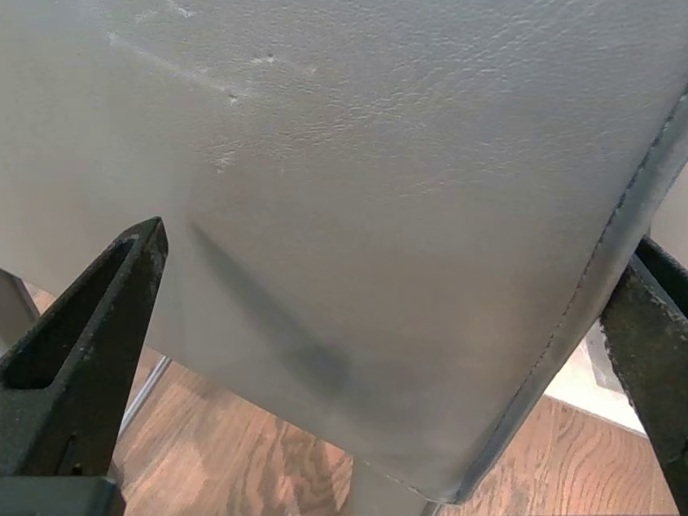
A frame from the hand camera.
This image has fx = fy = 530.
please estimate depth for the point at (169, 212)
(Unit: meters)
About 0.127 meters.
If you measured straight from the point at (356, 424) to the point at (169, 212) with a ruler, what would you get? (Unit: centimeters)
About 7.9 centimeters.
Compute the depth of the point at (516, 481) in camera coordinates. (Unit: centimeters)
About 70.1 centimeters.
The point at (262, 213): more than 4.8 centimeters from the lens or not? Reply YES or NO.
YES.
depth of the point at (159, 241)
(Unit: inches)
About 4.6 inches.
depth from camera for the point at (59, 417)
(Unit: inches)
About 2.8 inches.
